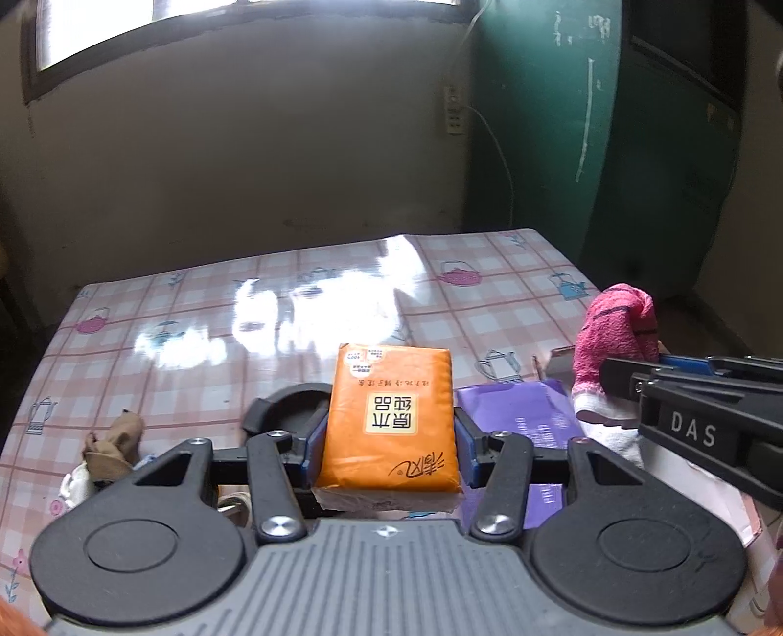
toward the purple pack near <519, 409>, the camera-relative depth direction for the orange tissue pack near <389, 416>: farther
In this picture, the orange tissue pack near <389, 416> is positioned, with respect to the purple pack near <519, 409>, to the left.
